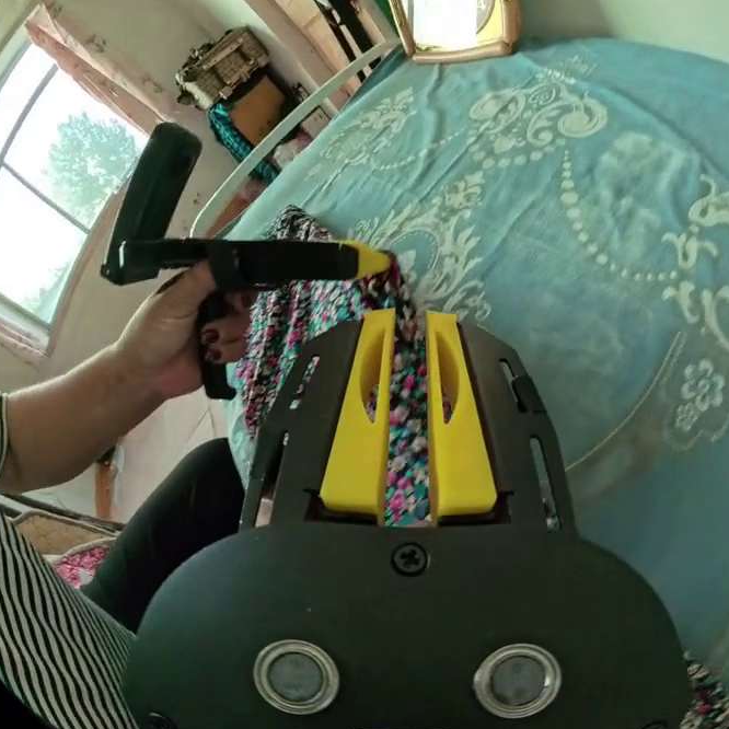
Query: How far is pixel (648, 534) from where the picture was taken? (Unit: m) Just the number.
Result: 0.135
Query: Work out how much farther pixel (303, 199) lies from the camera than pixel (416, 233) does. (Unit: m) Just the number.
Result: 0.223
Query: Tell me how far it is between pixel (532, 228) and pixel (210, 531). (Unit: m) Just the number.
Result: 0.521
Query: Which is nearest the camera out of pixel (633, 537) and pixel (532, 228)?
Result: pixel (633, 537)
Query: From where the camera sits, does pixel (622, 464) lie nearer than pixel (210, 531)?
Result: yes
